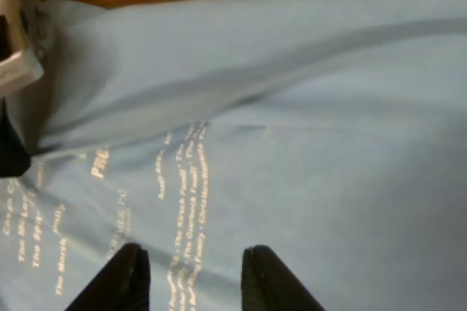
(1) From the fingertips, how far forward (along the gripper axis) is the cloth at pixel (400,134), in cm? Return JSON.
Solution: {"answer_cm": 14.9}
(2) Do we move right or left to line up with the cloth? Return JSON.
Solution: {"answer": "right"}
